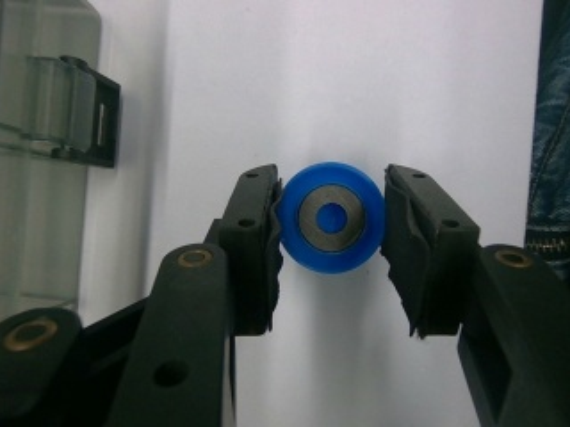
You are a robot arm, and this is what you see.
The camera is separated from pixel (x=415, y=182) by 9.2 centimetres.
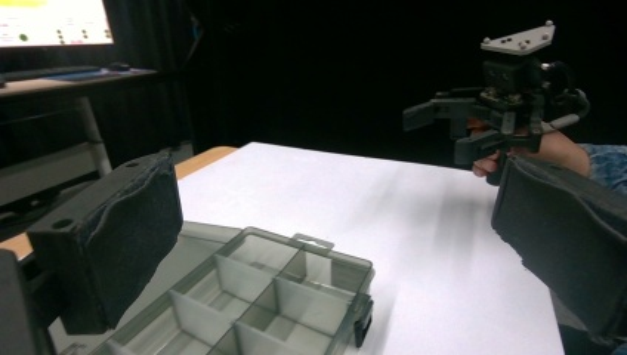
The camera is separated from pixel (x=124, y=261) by 7.0 centimetres.
